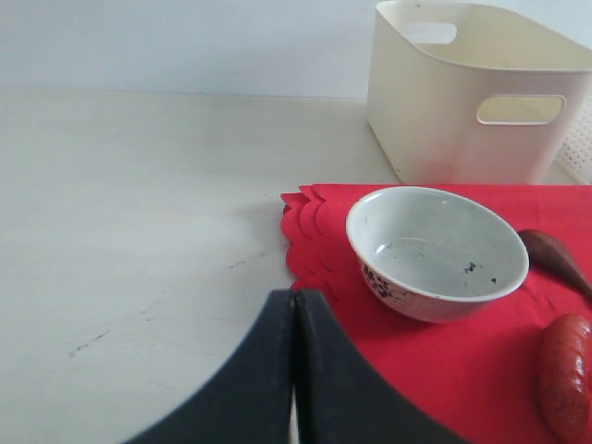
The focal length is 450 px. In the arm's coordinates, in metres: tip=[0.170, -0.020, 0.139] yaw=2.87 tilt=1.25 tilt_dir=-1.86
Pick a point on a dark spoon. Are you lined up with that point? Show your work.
Dark spoon: pixel (555, 260)
Spot straight below the gripper: below the picture
Gap right in the picture ≈ 0.216 m
Gap up in the picture ≈ 0.187 m
Picture right, in the arm's axes = (cos(yaw), sin(yaw)) = (cos(2.87), sin(2.87)) = (-0.963, 0.268)
Picture up, in the arm's axes = (-sin(yaw), cos(yaw)) = (-0.268, -0.963)
Move = gap right × picture right + gap up × picture up = 0.216 × (-0.963, 0.268) + 0.187 × (-0.268, -0.963) = (-0.258, -0.122) m
New position = tip + move = (0.170, -0.020) + (-0.258, -0.122) = (-0.088, -0.142) m
Distance to move = √((-0.258)² + (-0.122)²) = 0.285 m
Lined up (within 0.02 m)? 0.285 ≥ 0.02, so no
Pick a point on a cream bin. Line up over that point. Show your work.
Cream bin: pixel (472, 103)
Spot straight below the gripper: below the picture
Gap right in the picture ≈ 0.152 m
Gap up in the picture ≈ 0.283 m
Picture right, in the arm's axes = (cos(yaw), sin(yaw)) = (cos(2.87), sin(2.87)) = (-0.963, 0.268)
Picture up, in the arm's axes = (-sin(yaw), cos(yaw)) = (-0.268, -0.963)
Move = gap right × picture right + gap up × picture up = 0.152 × (-0.963, 0.268) + 0.283 × (-0.268, -0.963) = (-0.222, -0.232) m
New position = tip + move = (0.170, -0.020) + (-0.222, -0.232) = (-0.052, -0.252) m
Distance to move = √((-0.222)² + (-0.232)²) = 0.321 m
Lined up before moving (within 0.02 m)? 0.321 ≥ 0.02, so no
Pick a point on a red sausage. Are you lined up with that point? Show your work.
Red sausage: pixel (566, 375)
Spot straight below the gripper: below the picture
Gap right in the picture ≈ 0.164 m
Gap up in the picture ≈ 0.073 m
Picture right, in the arm's axes = (cos(yaw), sin(yaw)) = (cos(2.87), sin(2.87)) = (-0.963, 0.268)
Picture up, in the arm's axes = (-sin(yaw), cos(yaw)) = (-0.268, -0.963)
Move = gap right × picture right + gap up × picture up = 0.164 × (-0.963, 0.268) + 0.073 × (-0.268, -0.963) = (-0.177, -0.026) m
New position = tip + move = (0.170, -0.020) + (-0.177, -0.026) = (-0.007, -0.046) m
Distance to move = √((-0.177)² + (-0.026)²) = 0.179 m
Lined up (within 0.02 m)? 0.179 ≥ 0.02, so no
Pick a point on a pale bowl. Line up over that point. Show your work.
Pale bowl: pixel (435, 251)
Spot straight below the gripper: below the picture
Gap right in the picture ≈ 0.120 m
Gap up in the picture ≈ 0.191 m
Picture right, in the arm's axes = (cos(yaw), sin(yaw)) = (cos(2.87), sin(2.87)) = (-0.963, 0.268)
Picture up, in the arm's axes = (-sin(yaw), cos(yaw)) = (-0.268, -0.963)
Move = gap right × picture right + gap up × picture up = 0.120 × (-0.963, 0.268) + 0.191 × (-0.268, -0.963) = (-0.167, -0.152) m
New position = tip + move = (0.170, -0.020) + (-0.167, -0.152) = (0.003, -0.172) m
Distance to move = √((-0.167)² + (-0.152)²) = 0.226 m
Lined up before moving (within 0.02 m)? 0.226 ≥ 0.02, so no
